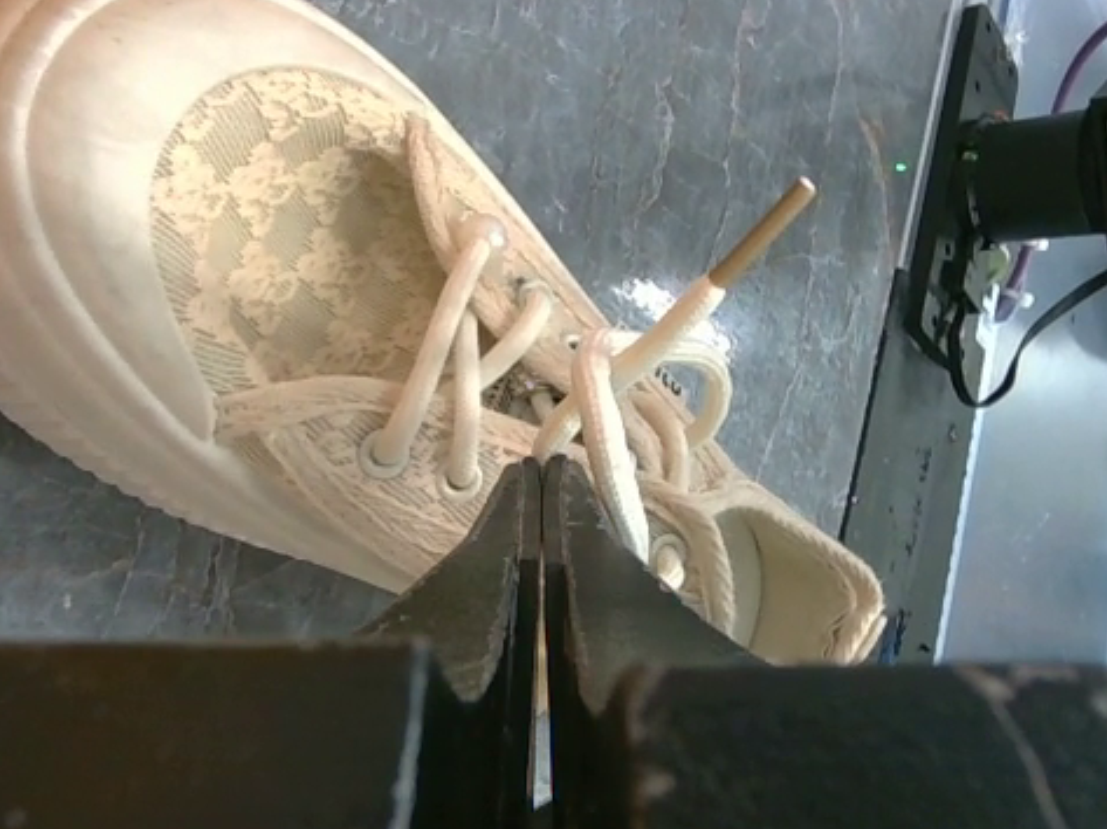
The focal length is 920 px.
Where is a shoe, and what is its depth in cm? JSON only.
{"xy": [183, 228], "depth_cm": 14.2}
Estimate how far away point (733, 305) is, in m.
0.34
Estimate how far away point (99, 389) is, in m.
0.14
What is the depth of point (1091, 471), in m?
0.68
